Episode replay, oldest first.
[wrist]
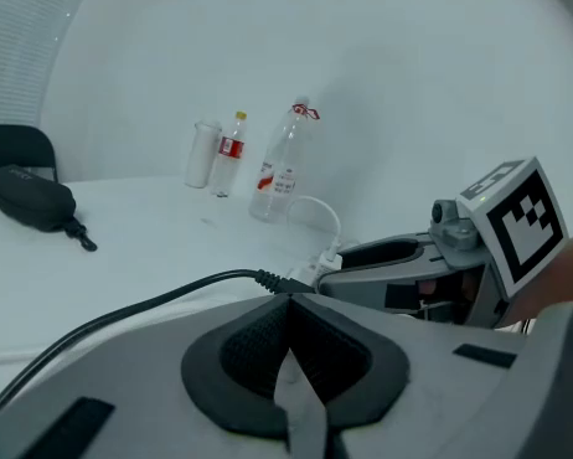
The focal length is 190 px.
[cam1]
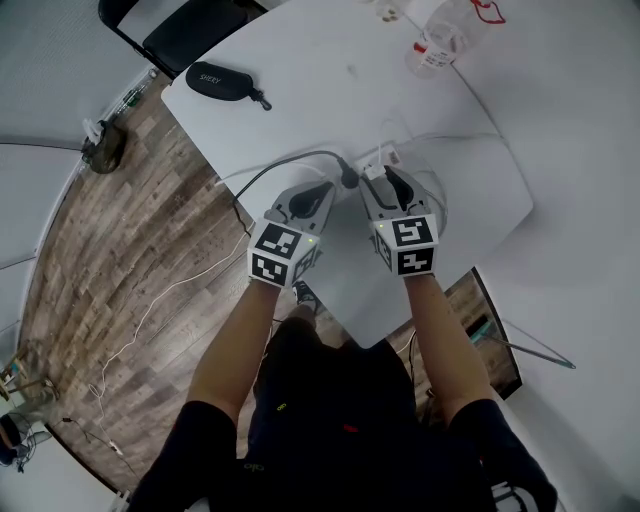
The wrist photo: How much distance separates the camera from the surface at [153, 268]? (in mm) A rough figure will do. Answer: 191
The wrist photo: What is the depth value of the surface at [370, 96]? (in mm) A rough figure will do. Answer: 404
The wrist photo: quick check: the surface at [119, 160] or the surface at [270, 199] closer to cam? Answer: surface at [270, 199]
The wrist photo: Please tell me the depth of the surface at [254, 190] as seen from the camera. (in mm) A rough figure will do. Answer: 440
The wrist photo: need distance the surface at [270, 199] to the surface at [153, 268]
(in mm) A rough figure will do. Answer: 290
